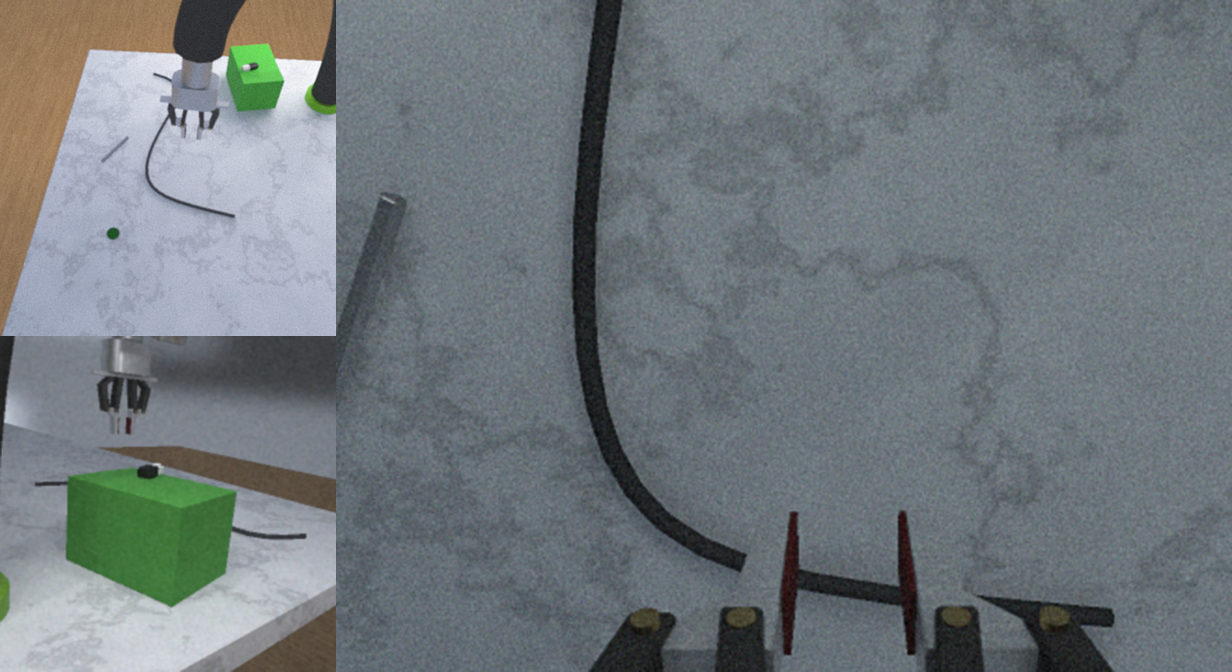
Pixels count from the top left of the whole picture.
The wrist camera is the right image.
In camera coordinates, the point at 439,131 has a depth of 22.8cm.
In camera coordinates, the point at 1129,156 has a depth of 21.4cm.
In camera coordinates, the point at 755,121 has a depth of 22.0cm.
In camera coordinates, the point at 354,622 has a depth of 29.0cm.
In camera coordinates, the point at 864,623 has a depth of 27.5cm.
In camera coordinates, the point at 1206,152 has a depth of 21.2cm.
